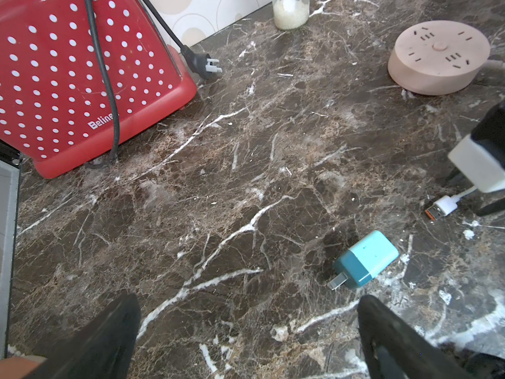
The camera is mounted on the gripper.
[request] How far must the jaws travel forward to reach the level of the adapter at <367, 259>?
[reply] approx. 7.7 cm
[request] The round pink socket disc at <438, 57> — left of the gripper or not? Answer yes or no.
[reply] no
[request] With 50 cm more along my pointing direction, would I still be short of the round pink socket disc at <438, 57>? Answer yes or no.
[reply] no
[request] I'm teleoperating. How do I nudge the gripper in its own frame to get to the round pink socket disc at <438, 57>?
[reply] 23.7 cm to the right, then 8.7 cm up, then 24.7 cm forward
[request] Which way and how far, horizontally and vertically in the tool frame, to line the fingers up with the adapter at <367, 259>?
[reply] 10.1 cm to the right, then 5.5 cm down
